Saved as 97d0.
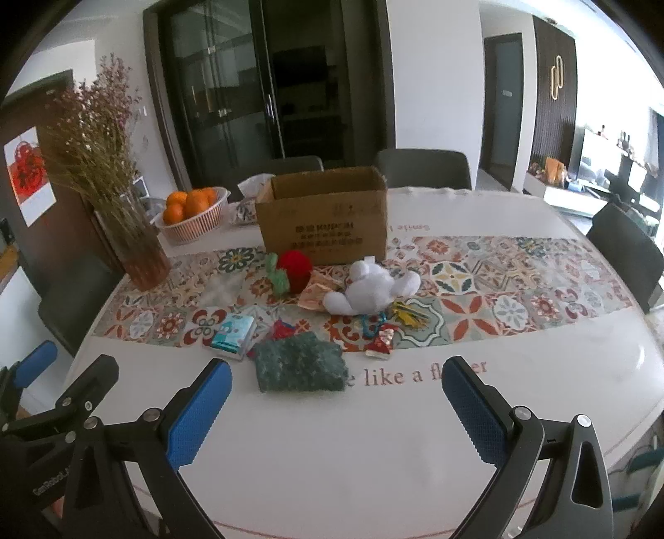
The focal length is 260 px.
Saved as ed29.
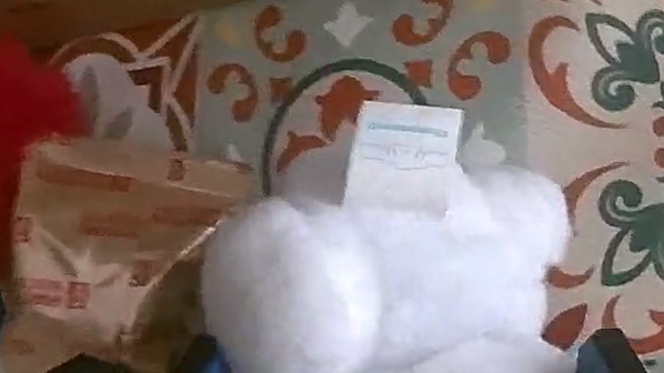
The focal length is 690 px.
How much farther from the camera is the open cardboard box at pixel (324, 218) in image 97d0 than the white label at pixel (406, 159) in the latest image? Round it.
12 in

